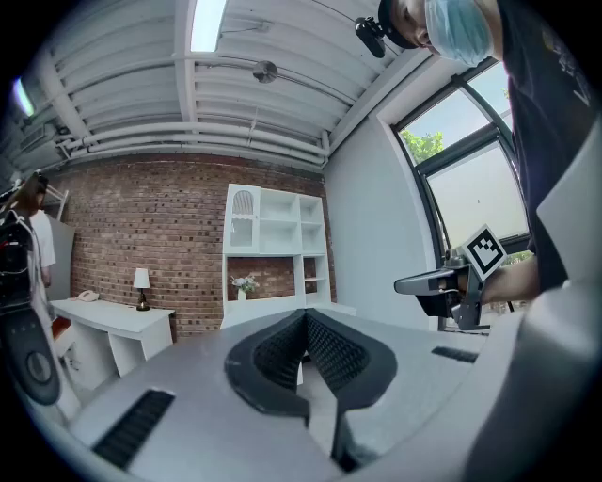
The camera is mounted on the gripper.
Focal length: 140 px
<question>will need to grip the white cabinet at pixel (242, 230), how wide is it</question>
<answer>29.1 cm</answer>
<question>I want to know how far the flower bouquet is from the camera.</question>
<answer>118.4 cm</answer>
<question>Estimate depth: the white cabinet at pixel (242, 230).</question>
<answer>118.0 cm</answer>
